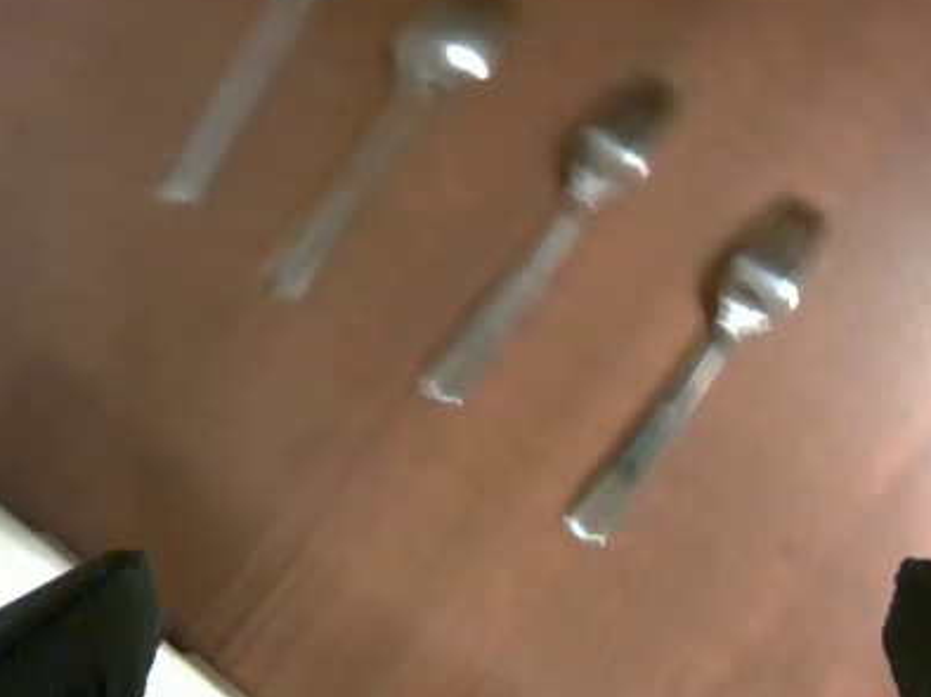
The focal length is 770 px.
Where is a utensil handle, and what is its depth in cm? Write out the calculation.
Position in the image: (594, 518)
Edge pixels: (580, 536), (729, 344)
Size in pixels = √((729 - 580)² + (536 - 344)²) = 243 px
Real size ≈ 11.5 cm
Distance = focal length · real size / size in pixels = 770 · 11.5 / 243 = 36.4 cm
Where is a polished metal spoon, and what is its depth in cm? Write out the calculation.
Position in the image: (762, 277)
Edge pixels: (596, 544), (809, 209)
Size in pixels = √((809 - 596)² + (544 - 209)²) = 397 px
Real size ≈ 18.5 cm
Distance = focal length · real size / size in pixels = 770 · 18.5 / 397 = 35.9 cm
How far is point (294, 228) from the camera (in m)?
0.397
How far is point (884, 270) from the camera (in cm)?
34.7
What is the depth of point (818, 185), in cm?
35.5
